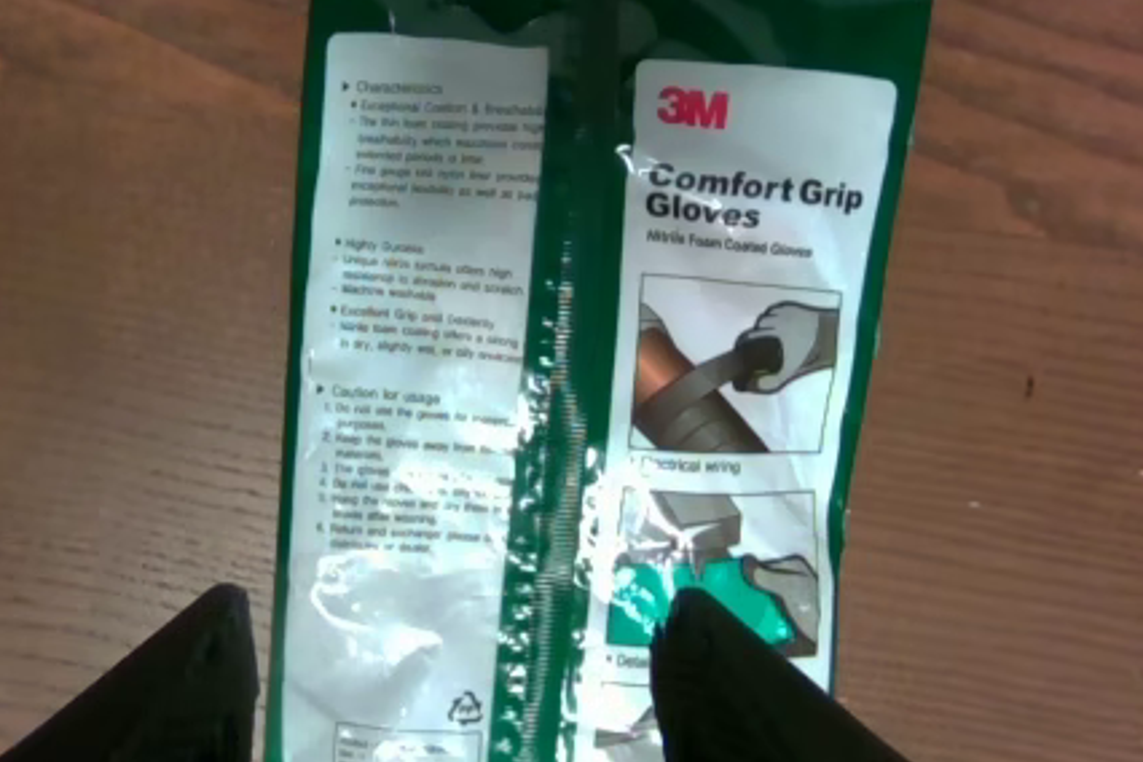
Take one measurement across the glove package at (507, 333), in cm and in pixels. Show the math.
Physical span ≈ 13.4 cm
Edge pixels: (292, 317), (867, 360)
Span in the image = √((867 − 292)² + (360 − 317)²) = 577 px
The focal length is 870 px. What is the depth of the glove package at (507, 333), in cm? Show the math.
Depth = focal length × physical span / span in the image = 870 × 13.4 / 577 = 20.2 cm
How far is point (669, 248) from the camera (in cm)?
19.1
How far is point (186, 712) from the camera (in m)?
0.074
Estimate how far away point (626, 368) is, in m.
0.191
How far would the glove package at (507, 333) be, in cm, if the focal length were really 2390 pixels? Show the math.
Depth = focal length × physical span / span in the image = 2390 × 13.4 / 577 = 55.5 cm
